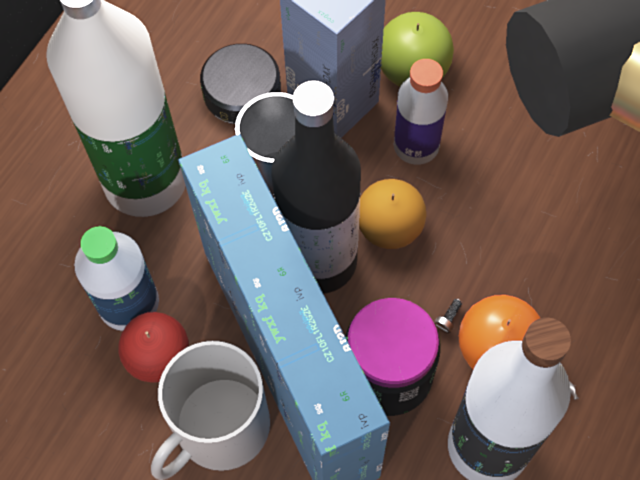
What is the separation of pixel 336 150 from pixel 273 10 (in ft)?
1.295

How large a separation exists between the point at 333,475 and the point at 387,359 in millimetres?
112

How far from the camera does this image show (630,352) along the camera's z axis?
1.007 m

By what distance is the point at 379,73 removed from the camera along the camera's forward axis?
1.075 m

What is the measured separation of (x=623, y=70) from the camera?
71.2 centimetres

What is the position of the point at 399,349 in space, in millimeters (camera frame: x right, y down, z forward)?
(69, 95, 906)

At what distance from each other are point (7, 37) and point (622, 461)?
839mm

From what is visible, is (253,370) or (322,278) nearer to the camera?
(253,370)

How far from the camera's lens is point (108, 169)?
38.90 inches

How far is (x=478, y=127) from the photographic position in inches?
43.82

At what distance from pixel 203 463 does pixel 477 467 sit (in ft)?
0.808

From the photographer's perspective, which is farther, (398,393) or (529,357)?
(398,393)

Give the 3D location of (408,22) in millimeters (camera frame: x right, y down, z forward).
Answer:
(92, -225, 1082)

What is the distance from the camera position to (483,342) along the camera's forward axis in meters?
0.944

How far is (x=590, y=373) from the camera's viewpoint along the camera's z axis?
999mm

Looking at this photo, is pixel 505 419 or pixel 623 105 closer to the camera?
pixel 623 105

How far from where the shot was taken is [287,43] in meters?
1.020
